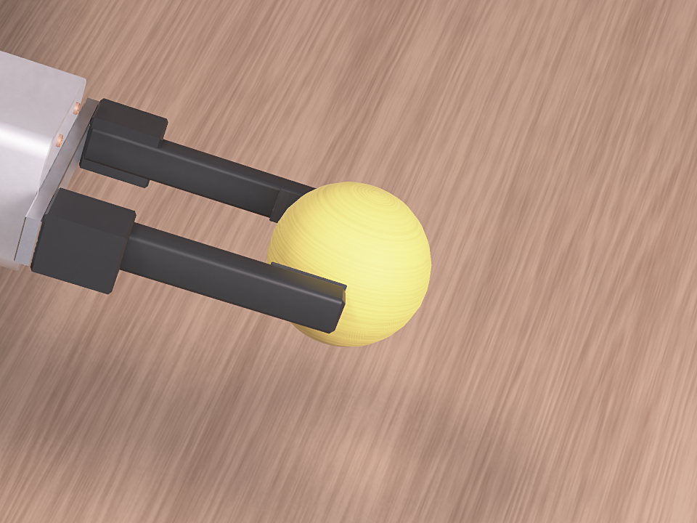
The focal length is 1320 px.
Camera distance of the spot at pixel x=252, y=306? (Unit: cm) 49.1 centimetres
How far would I have to move to get from the ball at pixel x=357, y=257 to the spot at pixel x=202, y=337 in a straight line? (Unit: cm) 34.9 centimetres
Can you estimate how far the spot at pixel x=99, y=287 is from the spot at pixel x=584, y=112? (Unit: cm) 52.0 centimetres
Estimate the camera's range to the ball at pixel x=357, y=257. (Unit: cm) 50.3 centimetres
How far into the scene is the spot at pixel x=584, y=112, counting from the camera? (Unit: cm) 91.6 centimetres
Camera-to-spot at pixel x=340, y=270 range? (Unit: cm) 50.3 centimetres
How far is it from the spot at pixel x=195, y=143 over to the spot at pixel x=252, y=306? (Unit: cm) 43.4 centimetres
What is the distance between the spot at pixel x=340, y=270 and the spot at pixel x=560, y=471, measured point to point? (Unit: cm) 33.6 centimetres
